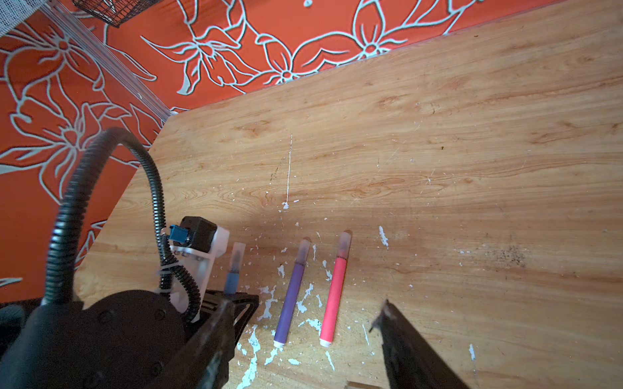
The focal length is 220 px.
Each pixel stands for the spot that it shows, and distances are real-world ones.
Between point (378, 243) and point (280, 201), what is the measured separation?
188 mm

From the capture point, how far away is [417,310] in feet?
0.862

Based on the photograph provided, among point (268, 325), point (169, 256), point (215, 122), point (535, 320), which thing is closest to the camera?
point (169, 256)

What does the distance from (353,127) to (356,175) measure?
10.9cm

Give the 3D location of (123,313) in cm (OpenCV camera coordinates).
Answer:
(-11.8, 6.9, 13.9)

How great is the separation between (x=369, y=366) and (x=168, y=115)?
92.6 cm

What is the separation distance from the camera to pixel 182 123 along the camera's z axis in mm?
724

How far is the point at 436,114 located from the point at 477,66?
0.391ft

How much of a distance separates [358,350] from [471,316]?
125 millimetres

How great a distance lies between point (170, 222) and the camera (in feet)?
1.635

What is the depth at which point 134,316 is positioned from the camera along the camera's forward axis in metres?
0.143

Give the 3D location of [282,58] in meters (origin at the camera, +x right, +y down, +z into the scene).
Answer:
(-0.079, -0.342, 0.589)

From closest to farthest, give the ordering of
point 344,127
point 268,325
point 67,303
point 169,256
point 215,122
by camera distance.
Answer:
point 67,303 → point 169,256 → point 268,325 → point 344,127 → point 215,122

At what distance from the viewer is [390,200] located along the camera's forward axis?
0.337 m

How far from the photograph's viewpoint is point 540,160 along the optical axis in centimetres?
29.0

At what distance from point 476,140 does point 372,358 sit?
0.312m

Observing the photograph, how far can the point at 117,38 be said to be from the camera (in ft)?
1.990

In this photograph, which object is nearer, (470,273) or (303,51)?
(470,273)

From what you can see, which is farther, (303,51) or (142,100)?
(142,100)

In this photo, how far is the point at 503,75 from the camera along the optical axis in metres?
0.368

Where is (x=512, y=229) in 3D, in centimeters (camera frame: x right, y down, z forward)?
(23.3, 3.8, 26.6)

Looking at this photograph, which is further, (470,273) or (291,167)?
(291,167)

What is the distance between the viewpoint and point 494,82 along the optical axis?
0.367 m
